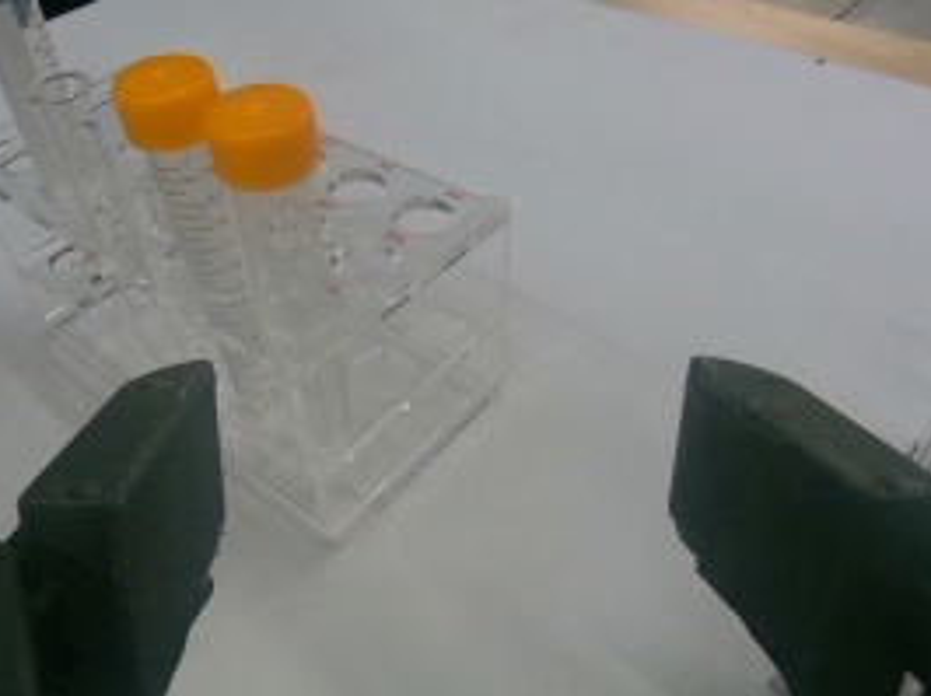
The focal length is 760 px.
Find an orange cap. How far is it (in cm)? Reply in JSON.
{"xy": [257, 117], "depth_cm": 13.7}
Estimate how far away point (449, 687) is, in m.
0.191
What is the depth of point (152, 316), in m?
0.229
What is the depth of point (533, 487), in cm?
22.9
